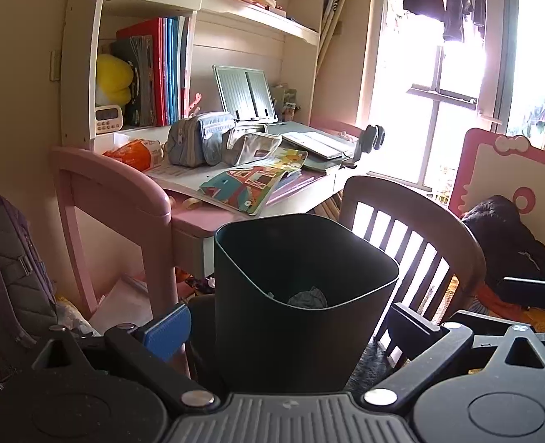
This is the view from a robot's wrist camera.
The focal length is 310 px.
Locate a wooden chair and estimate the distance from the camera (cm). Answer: 414,242, 65 centimeters
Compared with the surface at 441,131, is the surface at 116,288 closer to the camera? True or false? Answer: True
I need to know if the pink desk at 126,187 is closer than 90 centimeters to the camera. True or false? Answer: True
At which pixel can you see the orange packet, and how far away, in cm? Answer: 134,153, 60 centimeters
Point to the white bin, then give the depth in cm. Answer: Not in frame
